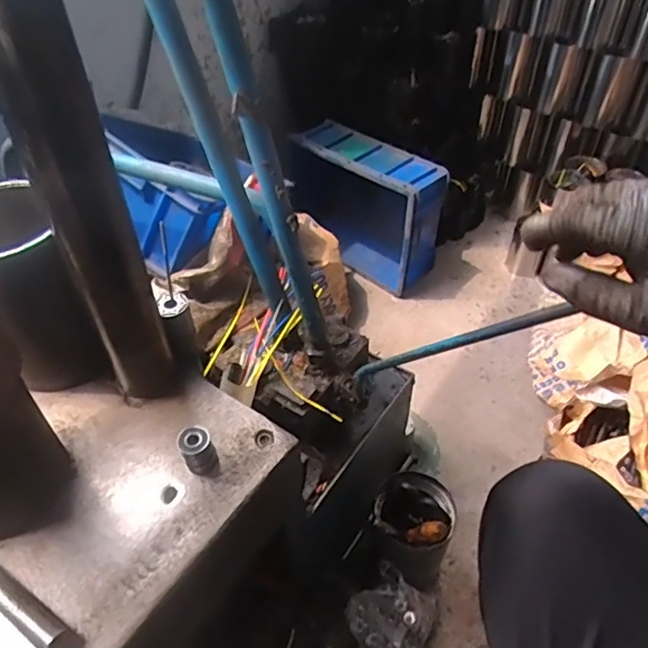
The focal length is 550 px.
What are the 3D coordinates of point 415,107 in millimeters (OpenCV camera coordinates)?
(222, -522, 1329)

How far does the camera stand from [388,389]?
83.3 centimetres

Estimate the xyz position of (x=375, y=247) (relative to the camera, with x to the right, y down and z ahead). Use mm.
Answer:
(134, -200, 1431)

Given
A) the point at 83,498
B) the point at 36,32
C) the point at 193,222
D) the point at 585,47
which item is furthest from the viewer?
the point at 585,47

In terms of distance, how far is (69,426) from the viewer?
56.9 cm

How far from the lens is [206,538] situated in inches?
19.15

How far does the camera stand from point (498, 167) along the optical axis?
1.508m

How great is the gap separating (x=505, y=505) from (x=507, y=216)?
1223 millimetres

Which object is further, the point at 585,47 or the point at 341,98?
the point at 341,98

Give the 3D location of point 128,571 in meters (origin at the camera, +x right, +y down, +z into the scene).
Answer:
(-0.165, 0.209, 0.465)

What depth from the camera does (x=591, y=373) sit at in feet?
3.180

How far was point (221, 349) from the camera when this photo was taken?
0.769 m

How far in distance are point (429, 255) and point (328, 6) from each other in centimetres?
66.4

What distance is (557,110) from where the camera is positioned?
1.375 metres

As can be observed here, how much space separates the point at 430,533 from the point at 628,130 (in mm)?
1095

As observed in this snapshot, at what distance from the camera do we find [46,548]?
1.585 feet

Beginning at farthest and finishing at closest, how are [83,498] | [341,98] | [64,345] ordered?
[341,98], [64,345], [83,498]

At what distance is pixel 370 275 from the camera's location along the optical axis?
1.452 meters

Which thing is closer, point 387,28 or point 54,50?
point 54,50

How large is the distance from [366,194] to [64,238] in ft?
3.030

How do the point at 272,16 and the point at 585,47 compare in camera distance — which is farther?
the point at 272,16

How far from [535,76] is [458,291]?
1.826 feet

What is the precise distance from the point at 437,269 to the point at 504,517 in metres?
1.028
